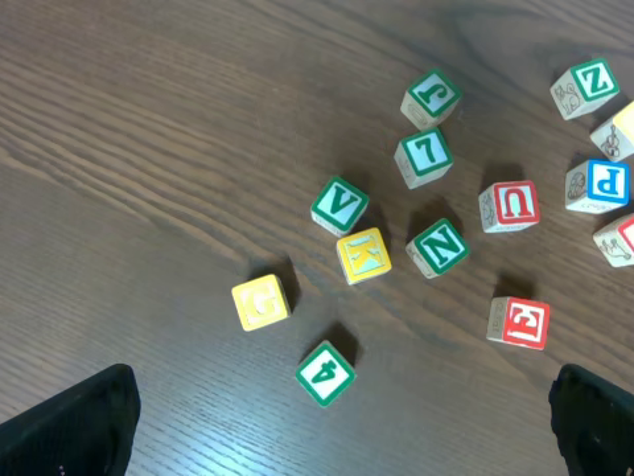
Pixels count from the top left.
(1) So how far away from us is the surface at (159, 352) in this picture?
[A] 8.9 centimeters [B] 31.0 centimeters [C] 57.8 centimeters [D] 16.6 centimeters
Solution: [B] 31.0 centimeters
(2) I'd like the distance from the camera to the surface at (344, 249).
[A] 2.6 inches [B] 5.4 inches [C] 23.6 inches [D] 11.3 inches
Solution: [D] 11.3 inches
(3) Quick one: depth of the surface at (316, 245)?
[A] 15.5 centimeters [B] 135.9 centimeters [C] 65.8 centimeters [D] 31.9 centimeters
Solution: [D] 31.9 centimeters
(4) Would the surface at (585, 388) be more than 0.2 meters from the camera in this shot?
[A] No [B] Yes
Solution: [A] No
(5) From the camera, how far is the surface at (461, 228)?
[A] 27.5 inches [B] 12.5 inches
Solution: [B] 12.5 inches
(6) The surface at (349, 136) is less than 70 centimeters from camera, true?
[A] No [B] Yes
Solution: [B] Yes
